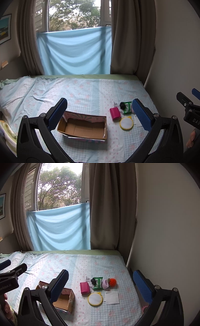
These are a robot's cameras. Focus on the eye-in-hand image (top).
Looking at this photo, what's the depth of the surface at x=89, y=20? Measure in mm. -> approximately 852mm
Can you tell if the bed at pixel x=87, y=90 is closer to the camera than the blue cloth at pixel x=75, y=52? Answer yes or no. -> yes
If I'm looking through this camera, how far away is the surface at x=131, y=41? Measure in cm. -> approximately 74.8cm
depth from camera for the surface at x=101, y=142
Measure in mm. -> approximately 372mm
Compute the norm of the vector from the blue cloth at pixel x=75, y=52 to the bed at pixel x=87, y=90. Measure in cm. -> approximately 62.8cm
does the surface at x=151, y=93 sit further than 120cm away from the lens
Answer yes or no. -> no
